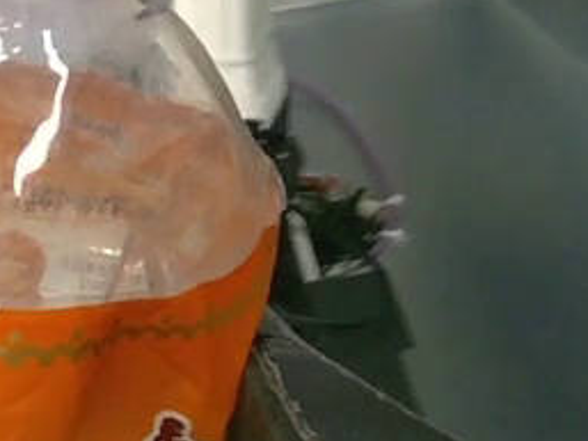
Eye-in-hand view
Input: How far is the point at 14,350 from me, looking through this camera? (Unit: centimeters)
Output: 8.4 cm.
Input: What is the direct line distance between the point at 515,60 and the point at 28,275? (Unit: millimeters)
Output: 817 mm.
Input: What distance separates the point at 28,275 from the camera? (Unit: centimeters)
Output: 8.4 cm.
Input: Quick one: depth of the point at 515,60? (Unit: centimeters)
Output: 86.5 cm.
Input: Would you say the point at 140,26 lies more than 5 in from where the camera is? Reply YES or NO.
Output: NO.
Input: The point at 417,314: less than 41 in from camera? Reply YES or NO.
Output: YES.
